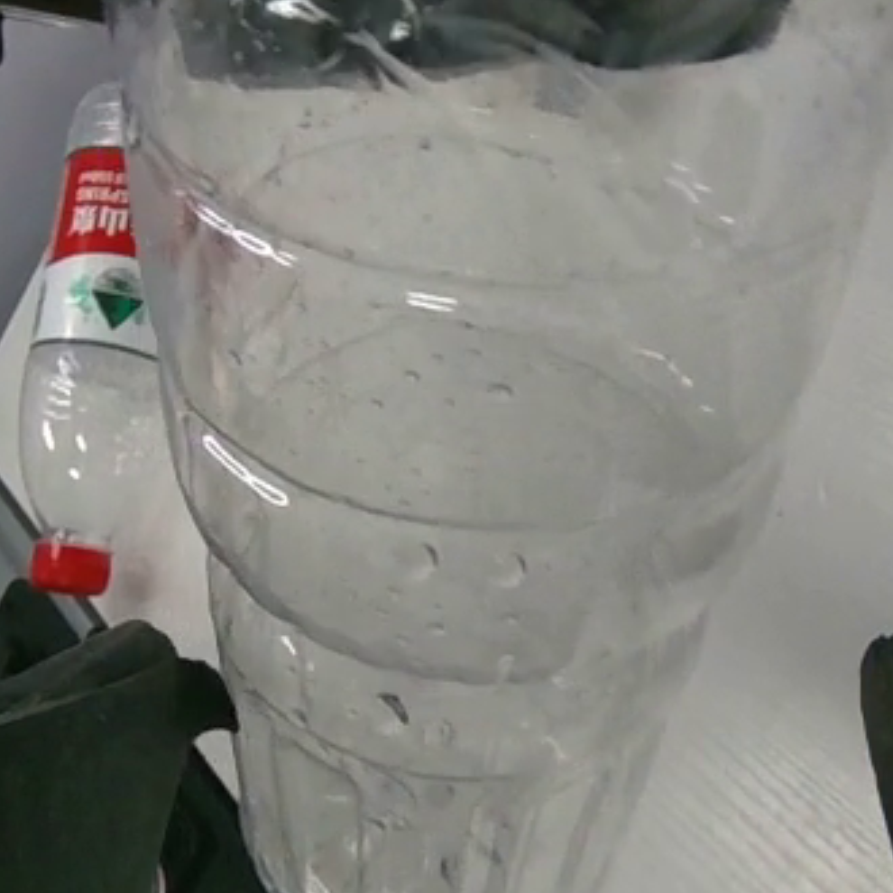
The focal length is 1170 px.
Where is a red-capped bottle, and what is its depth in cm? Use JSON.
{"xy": [93, 437], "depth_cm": 49.7}
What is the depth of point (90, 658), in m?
0.130
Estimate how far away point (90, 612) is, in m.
0.534
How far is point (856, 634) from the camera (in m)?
0.318
